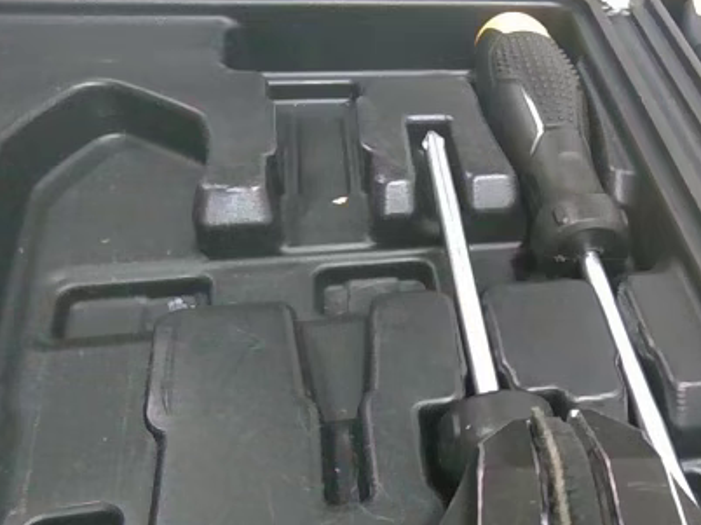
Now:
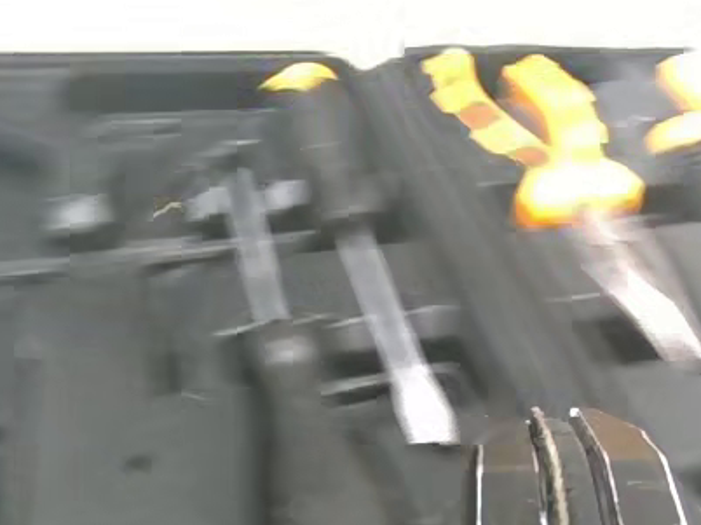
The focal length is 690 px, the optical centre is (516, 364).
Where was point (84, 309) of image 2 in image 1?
[232, 354]
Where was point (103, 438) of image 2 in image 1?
out of view
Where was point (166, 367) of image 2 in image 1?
[333, 455]
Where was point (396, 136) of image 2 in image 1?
[637, 118]
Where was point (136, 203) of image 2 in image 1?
[306, 194]
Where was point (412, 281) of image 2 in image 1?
[663, 338]
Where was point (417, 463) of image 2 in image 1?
out of view
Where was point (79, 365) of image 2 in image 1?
[220, 443]
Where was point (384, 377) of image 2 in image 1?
hidden
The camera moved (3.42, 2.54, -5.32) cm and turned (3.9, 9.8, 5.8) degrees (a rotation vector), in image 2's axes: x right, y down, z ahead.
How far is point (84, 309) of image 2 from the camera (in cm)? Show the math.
Match in image 1: (232, 354)
Lens distortion: small
Without the rotation = (232, 354) rotated by (-3.9, -9.8, -5.8) degrees = (84, 440)
Disparity in y = 440 - 309 = 131 px
Pixels from centre = 440 - 364 = 76 px
Depth = (focal length * move down - pixels from centre * move ahead) / disparity = (690 * 2.54 - 76 * (-5.32)) / 131 = (1752.6 - (-404.32)) / 131 = 2156.92 / 131 = 16.5 cm
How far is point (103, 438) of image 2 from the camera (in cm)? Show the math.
Match in image 1: out of view, so can't triangulate
Estimated depth ≈ 14.2 cm
